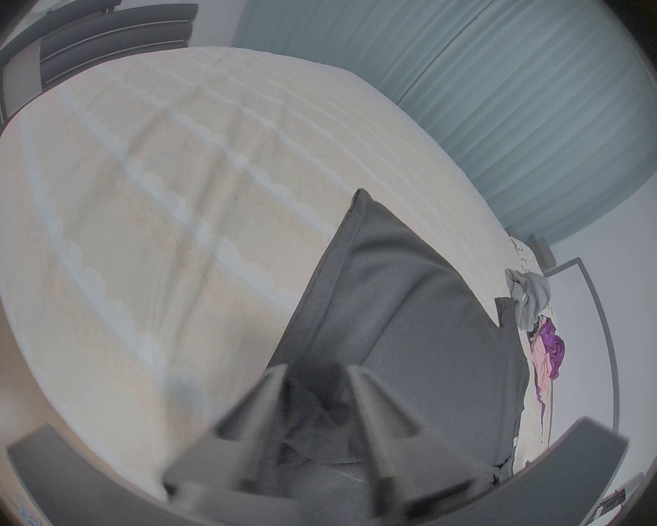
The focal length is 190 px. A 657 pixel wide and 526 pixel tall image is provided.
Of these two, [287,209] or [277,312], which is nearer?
[277,312]

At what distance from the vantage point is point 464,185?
713 mm

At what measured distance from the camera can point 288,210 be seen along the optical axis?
0.16 m

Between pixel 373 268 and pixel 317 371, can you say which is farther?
pixel 373 268

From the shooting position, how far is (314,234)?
0.16 metres

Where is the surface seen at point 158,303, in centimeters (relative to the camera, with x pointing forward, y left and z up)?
(8.5, 9.6, -2.2)

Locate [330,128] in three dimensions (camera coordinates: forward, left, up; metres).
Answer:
(0.274, -0.005, 0.214)

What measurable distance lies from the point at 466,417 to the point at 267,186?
1.100ft

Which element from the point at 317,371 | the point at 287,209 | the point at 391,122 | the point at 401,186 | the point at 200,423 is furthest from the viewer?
the point at 391,122

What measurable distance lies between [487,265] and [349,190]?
1.394 feet

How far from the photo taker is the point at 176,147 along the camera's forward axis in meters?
0.13

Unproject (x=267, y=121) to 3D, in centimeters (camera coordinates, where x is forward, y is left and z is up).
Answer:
(20.5, 7.3, 17.7)

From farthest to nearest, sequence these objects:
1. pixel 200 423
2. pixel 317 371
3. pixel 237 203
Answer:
pixel 237 203, pixel 317 371, pixel 200 423

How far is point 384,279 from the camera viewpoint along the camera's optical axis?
17.3cm

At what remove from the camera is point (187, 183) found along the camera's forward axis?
122 millimetres

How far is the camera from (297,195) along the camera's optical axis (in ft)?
0.57

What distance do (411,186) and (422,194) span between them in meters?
0.03

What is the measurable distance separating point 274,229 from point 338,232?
5.9 centimetres

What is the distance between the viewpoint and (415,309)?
182 millimetres

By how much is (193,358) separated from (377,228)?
0.19m

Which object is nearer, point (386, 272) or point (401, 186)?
point (386, 272)

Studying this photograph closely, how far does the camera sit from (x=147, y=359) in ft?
0.23

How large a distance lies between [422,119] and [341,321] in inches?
62.74
